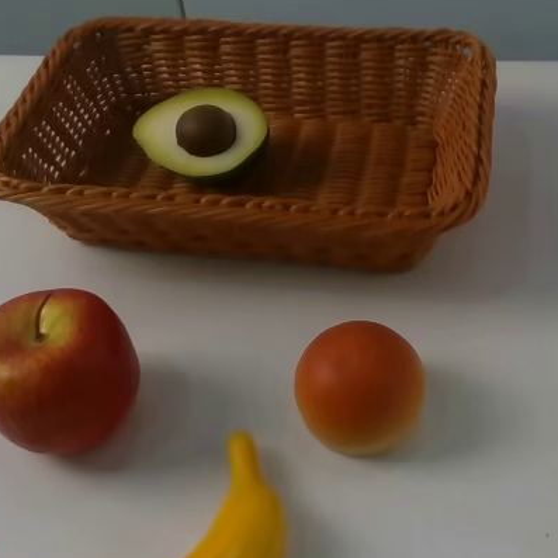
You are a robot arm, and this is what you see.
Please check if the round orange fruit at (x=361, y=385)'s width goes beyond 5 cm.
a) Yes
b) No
a
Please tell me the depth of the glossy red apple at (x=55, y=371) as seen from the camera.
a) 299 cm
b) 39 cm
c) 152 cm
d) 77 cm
b
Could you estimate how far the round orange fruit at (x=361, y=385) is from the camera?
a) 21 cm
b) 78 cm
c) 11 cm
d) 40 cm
d
